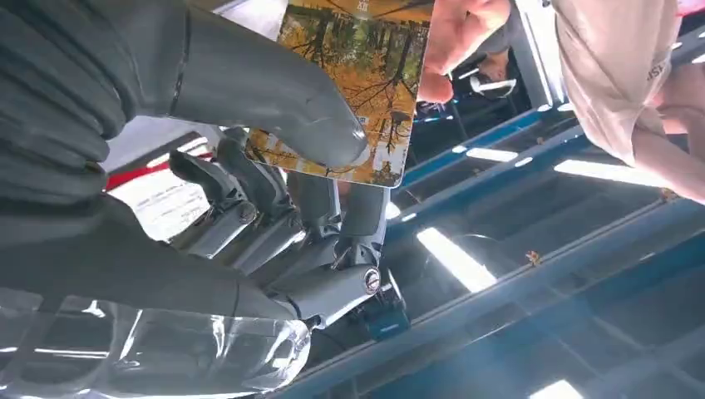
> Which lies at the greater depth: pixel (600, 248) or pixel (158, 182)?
pixel (158, 182)
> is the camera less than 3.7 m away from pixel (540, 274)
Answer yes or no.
yes
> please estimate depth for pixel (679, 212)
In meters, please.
2.23
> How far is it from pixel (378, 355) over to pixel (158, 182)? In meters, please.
5.40
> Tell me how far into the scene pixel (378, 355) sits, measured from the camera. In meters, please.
2.34
